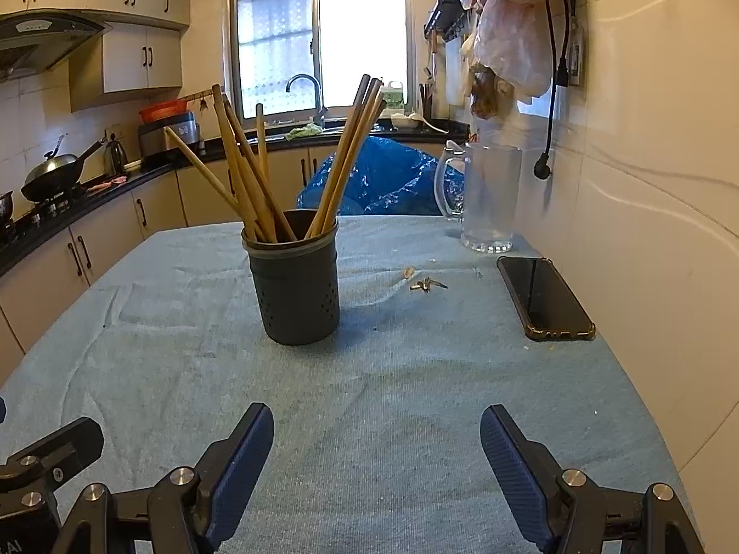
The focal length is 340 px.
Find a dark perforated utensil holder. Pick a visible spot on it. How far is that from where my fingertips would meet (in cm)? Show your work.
Where the fingertips would meet: at (379, 410), depth ≈ 12.9 cm
Dark perforated utensil holder: at (295, 276), depth ≈ 25.7 cm
Forward = object depth − fingertip depth = 25.7 − 12.9 = 12.8 cm
Right of the fingertips ≈ -6.4 cm
Down from the fingertips ≈ -6.9 cm
Distance = √(forward² + right² + down²) = √(12.8² + (-6.4)² + (-6.9)²) = 15.9 cm
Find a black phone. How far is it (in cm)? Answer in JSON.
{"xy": [548, 308], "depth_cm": 32.4}
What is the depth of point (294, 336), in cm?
29.2
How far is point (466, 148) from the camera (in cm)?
40.8
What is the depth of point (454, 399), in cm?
24.3
